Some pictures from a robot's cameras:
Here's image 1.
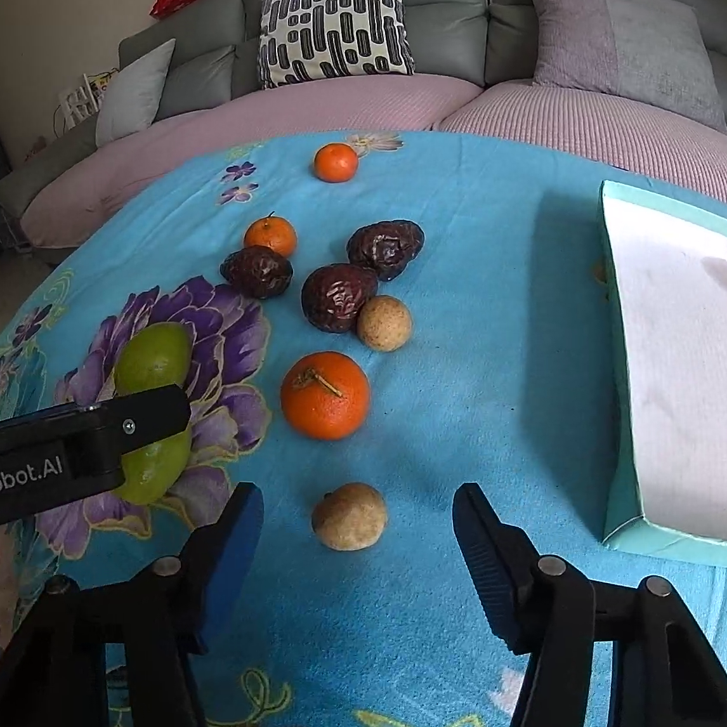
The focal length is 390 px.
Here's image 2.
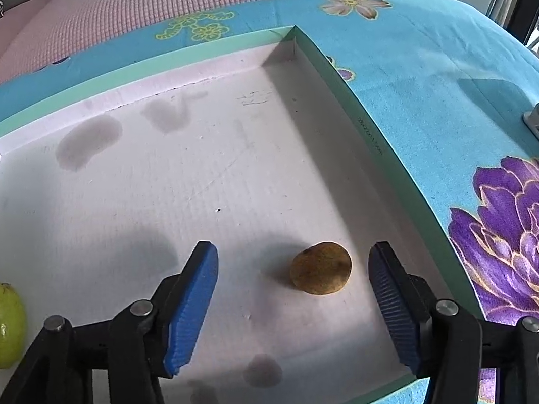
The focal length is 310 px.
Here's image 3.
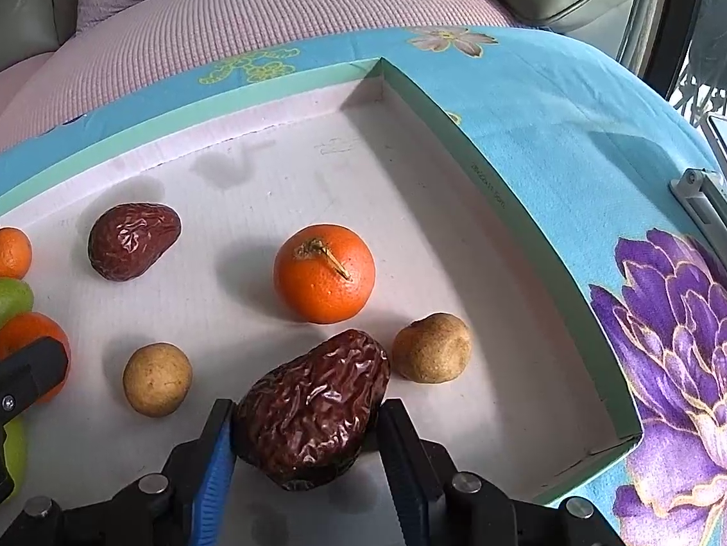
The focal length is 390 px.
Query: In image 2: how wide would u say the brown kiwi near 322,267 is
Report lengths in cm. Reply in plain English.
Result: Maybe 2.6 cm.
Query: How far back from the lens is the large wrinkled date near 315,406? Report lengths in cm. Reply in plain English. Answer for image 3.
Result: Maybe 10.4 cm.
